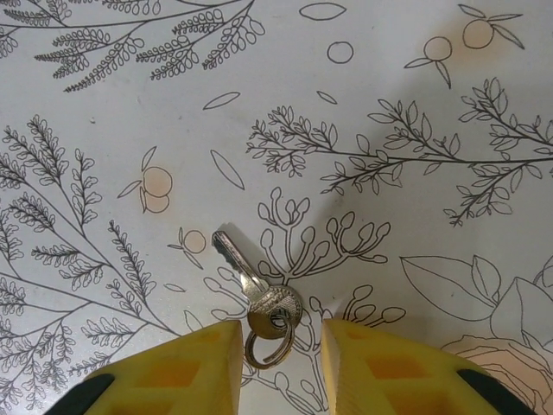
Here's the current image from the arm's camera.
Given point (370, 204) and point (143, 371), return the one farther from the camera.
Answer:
Point (370, 204)
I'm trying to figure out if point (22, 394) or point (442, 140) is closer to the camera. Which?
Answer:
Point (442, 140)
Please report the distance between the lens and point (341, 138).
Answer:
Around 8.6 centimeters
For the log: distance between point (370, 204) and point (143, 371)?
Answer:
Around 6.4 centimeters
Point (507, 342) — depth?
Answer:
Around 8.4 centimeters
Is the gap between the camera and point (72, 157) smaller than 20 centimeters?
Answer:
Yes
